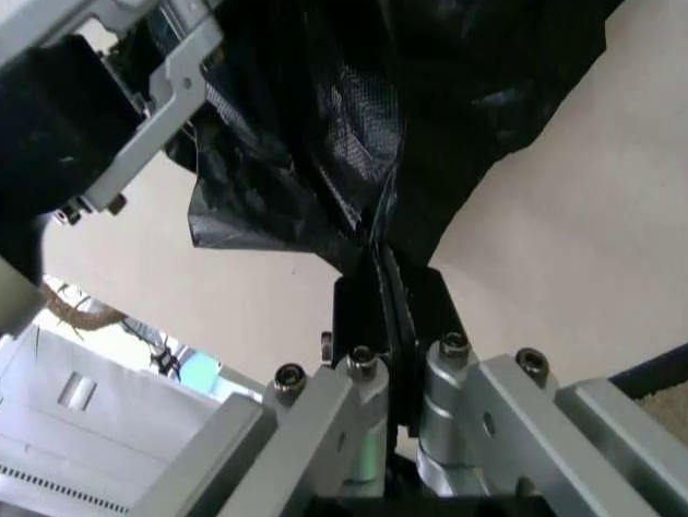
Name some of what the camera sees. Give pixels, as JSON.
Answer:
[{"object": "garbage bag", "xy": [377, 127]}]

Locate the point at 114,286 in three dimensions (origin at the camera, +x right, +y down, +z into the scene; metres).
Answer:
(-0.371, 0.034, 0.563)

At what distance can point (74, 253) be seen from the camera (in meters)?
0.53

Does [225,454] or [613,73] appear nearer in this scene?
[225,454]

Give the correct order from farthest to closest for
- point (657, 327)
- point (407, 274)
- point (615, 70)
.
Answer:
point (657, 327), point (615, 70), point (407, 274)

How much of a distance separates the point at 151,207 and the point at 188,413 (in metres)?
0.85

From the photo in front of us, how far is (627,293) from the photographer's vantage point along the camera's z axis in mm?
405

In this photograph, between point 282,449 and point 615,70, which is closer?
point 282,449

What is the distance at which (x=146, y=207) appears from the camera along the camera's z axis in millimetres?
444

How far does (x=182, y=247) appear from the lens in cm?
48.0

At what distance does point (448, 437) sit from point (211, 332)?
0.57 meters

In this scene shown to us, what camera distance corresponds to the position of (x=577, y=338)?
0.46 metres

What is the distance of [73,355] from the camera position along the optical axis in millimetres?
1028

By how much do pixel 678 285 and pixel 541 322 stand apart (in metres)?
0.14

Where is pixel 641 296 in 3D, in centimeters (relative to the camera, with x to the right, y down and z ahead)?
(34.1, 3.3, 40.5)

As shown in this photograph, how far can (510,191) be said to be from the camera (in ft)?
1.16

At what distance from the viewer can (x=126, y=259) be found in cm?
51.5

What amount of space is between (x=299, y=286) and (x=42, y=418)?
3.032ft
